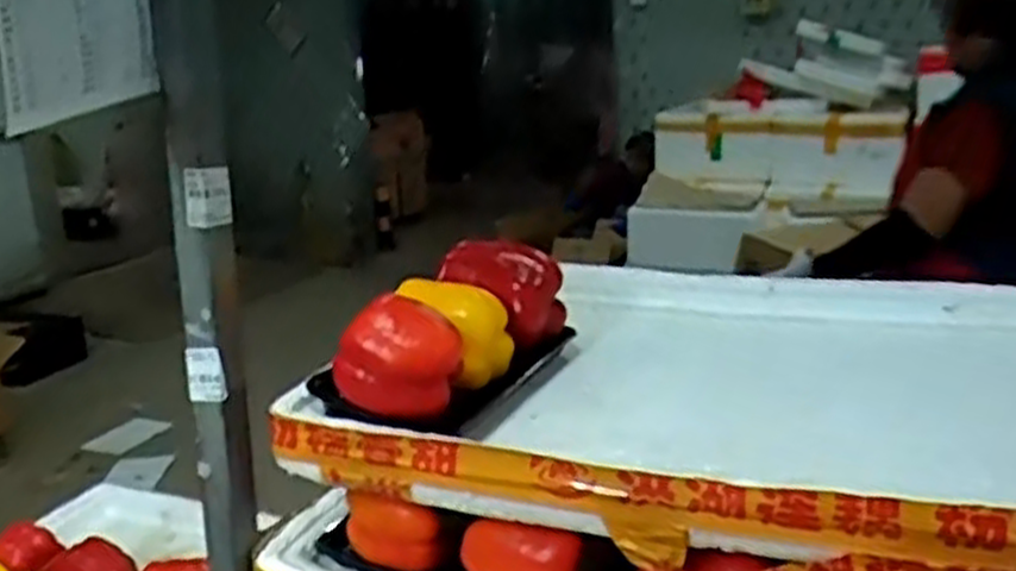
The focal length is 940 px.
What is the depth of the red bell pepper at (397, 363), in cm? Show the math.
Edges: (332, 361), (462, 361)
True size: about 9.3 cm
Apparent size = 462 - 332 = 130 px
Depth = focal length * true size / apparent size = 940 * 9.3 / 130 = 67.2 cm
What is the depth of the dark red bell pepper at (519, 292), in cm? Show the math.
Edges: (453, 246), (547, 327)
True size: about 10.8 cm
Apparent size = sqrt((547 - 453)^2 + (327 - 246)^2) = 124 px
Depth = focal length * true size / apparent size = 940 * 10.8 / 124 = 81.9 cm
